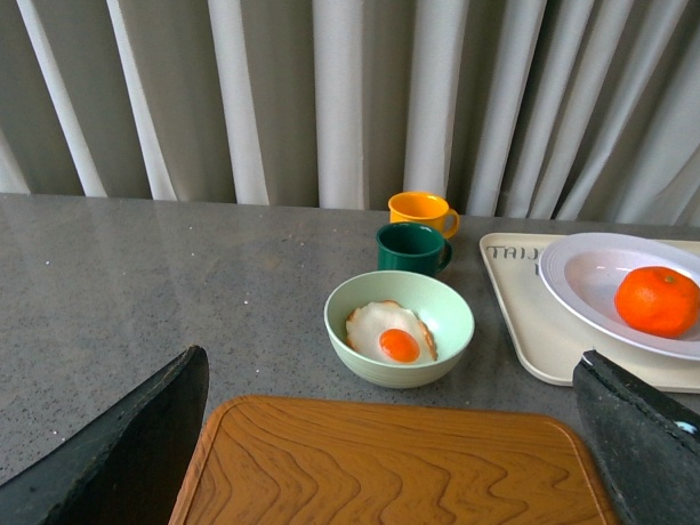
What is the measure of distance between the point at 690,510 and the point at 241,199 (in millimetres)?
689

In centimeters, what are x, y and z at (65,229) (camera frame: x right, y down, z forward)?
(-40.0, -4.6, 63.5)

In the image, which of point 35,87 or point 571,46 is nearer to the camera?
point 571,46

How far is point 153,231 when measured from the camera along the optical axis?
635 millimetres

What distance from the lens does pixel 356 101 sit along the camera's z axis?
0.597m

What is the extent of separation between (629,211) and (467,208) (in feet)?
0.781

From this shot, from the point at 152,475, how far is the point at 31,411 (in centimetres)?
38.5

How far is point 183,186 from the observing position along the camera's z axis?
2.289 ft

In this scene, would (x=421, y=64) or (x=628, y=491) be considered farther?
(x=421, y=64)

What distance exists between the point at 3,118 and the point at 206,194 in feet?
0.995

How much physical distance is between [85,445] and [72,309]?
492mm

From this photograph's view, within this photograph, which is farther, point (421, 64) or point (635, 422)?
point (421, 64)

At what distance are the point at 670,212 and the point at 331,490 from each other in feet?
2.124

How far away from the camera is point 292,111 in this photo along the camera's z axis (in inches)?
25.65

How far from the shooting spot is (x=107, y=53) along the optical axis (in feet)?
2.070

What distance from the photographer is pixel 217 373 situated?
1.344ft

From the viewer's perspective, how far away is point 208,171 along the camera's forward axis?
2.351 feet

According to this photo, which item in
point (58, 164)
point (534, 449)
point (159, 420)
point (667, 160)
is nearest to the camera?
point (159, 420)

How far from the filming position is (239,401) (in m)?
0.367

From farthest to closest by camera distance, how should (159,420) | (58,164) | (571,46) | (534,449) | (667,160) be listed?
(58,164), (667,160), (571,46), (534,449), (159,420)

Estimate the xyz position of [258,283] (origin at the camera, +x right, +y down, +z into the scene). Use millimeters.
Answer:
(-107, 25, 532)

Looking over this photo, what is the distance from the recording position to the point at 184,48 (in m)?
0.609

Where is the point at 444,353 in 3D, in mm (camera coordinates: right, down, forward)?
(86, 82, 413)
